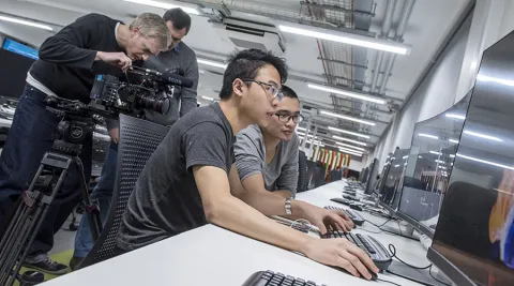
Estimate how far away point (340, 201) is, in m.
2.758
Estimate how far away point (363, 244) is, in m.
1.081
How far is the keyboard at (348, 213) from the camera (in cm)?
183.2
